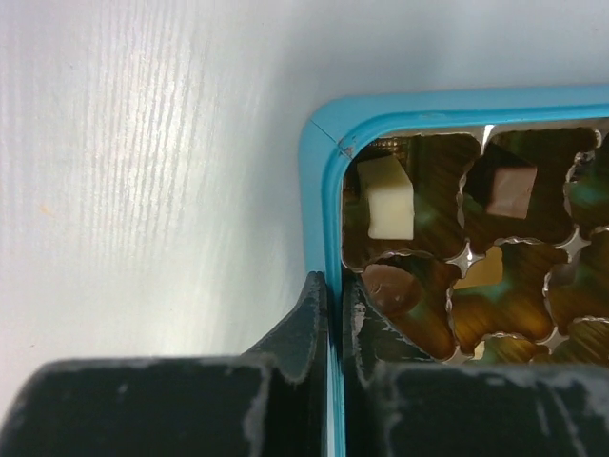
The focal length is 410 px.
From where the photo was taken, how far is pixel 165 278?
17.5cm

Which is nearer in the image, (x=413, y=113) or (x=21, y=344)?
(x=413, y=113)

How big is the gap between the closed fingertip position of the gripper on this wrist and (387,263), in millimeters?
21

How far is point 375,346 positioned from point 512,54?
142mm

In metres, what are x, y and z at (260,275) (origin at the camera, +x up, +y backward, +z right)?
(-0.020, -0.181, -0.019)

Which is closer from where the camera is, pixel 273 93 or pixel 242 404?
pixel 242 404

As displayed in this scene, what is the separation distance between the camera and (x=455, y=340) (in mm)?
157

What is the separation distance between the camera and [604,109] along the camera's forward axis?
0.387 ft

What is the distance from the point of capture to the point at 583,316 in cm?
16.7

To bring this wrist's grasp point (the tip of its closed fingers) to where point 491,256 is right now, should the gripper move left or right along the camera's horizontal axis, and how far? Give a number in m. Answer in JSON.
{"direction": "right", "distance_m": 0.066}

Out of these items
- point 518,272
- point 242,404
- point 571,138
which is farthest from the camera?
point 518,272

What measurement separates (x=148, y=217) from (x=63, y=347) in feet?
0.226

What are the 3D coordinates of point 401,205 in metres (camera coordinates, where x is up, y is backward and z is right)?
(0.008, -0.135, 0.032)

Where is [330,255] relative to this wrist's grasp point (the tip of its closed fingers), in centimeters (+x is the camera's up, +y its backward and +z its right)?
(1.1, 3.2, -0.5)

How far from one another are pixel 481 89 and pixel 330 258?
10.1 centimetres

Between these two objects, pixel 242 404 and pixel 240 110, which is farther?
pixel 240 110

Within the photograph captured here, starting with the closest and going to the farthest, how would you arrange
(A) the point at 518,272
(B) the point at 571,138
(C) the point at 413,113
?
(C) the point at 413,113
(B) the point at 571,138
(A) the point at 518,272

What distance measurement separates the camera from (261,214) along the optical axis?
0.171 m

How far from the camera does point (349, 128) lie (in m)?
0.111

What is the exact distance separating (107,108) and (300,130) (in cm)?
6.8

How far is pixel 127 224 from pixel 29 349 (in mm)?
69

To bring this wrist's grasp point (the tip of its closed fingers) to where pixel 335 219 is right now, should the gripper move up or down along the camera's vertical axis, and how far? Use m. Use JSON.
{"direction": "up", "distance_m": 0.022}

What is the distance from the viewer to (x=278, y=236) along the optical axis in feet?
0.575

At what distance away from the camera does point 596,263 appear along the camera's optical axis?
0.167 m

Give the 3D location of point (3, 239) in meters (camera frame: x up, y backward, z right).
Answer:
(-0.004, -0.161, -0.110)

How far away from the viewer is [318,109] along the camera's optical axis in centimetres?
15.8

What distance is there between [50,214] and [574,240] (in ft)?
0.647
